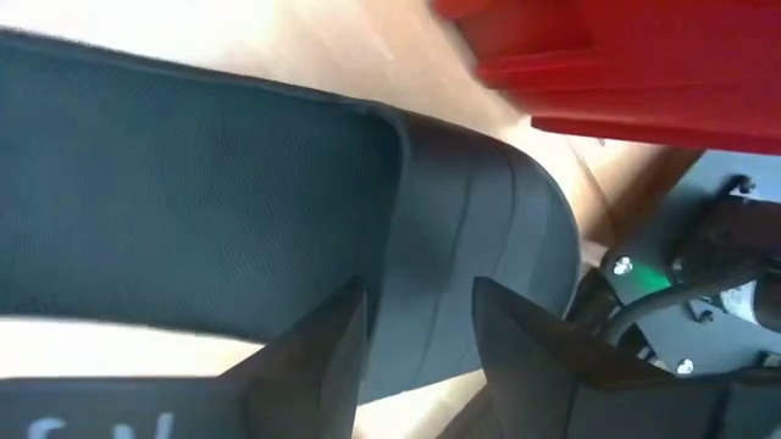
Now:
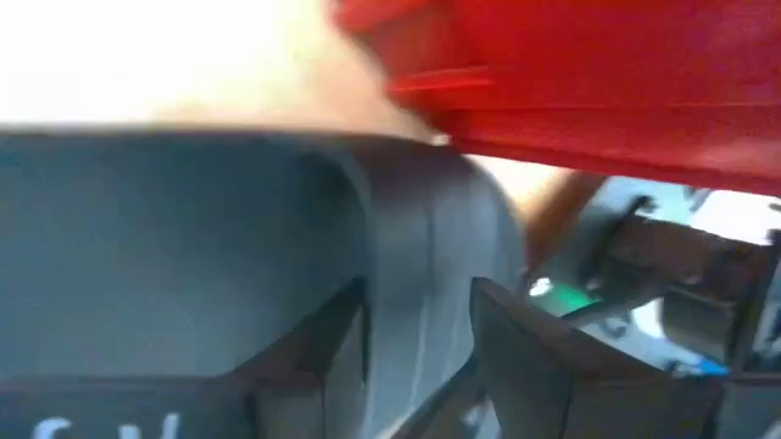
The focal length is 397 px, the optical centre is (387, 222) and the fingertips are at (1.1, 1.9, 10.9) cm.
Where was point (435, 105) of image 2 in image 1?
[521, 87]
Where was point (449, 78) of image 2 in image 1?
[539, 62]
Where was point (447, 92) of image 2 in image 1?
[535, 74]
